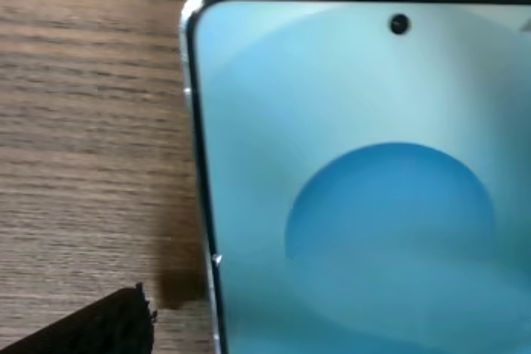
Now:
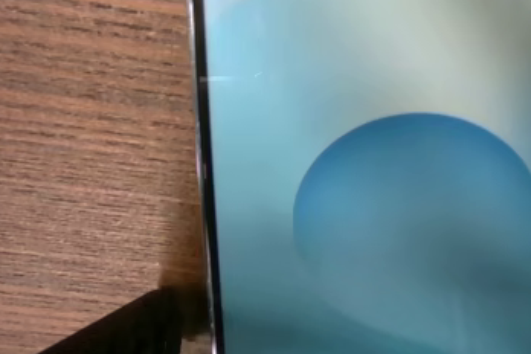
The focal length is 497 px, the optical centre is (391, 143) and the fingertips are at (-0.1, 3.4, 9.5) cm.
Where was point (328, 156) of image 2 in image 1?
[313, 184]
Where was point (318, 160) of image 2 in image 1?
[304, 189]
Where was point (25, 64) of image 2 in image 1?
[31, 126]
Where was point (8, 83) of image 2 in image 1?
[14, 142]
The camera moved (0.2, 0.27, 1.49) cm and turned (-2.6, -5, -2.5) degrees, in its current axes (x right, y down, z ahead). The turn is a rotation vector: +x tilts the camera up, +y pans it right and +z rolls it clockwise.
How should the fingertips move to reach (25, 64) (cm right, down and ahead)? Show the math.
In image 1: (31, 126)
Lens distortion: small
With the camera's turn undone = (31, 126) rotated by (2.6, 5, 2.5) degrees = (94, 91)
Shift in x = 94 − 25 = 69 px
Pixels from centre = 94 − 391 = -297 px
Depth = (focal length × move right − pixels from centre × move ahead) ÷ shift = (497 × 0.2 − (-297) × 1.49) ÷ 69 = (99.4 − (-442.53)) ÷ 69 = 541.93 ÷ 69 = 7.9 cm
Right of the camera = (x − centre x) × depth ÷ focal length = (25 − 391) × 7.9 ÷ 497 = -5.8 cm
Down from the camera = (y − centre y) × depth ÷ focal length = (64 − 143) × 7.9 ÷ 497 = -1.3 cm
Offset = (right, down, depth) − fingertips = (-5.8, -1.3, 7.9) − (-0.1, 3.4, 9.5) = (-5.7, -4.7, -1.6) cm
If I closed now, would that point be between the fingertips? no
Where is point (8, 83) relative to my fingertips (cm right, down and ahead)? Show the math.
In image 1: (14, 142)
Lens distortion: small
With the camera's turn undone = (14, 142) rotated by (2.6, 5, 2.5) degrees = (78, 106)
Shift in x = 78 − 8 = 70 px
Pixels from centre = 78 − 391 = -313 px
Depth = (focal length × move right − pixels from centre × move ahead) ÷ shift = (497 × 0.2 − (-313) × 1.49) ÷ 70 = (99.4 − (-466.37)) ÷ 70 = 565.77 ÷ 70 = 8.1 cm
Right of the camera = (x − centre x) × depth ÷ focal length = (8 − 391) × 8.1 ÷ 497 = -6.2 cm
Down from the camera = (y − centre y) × depth ÷ focal length = (83 − 143) × 8.1 ÷ 497 = -1.0 cm
Offset = (right, down, depth) − fingertips = (-6.2, -1.0, 8.1) − (-0.1, 3.4, 9.5) = (-6.1, -4.4, -1.4) cm
If I closed now, would that point be between the fingertips? no
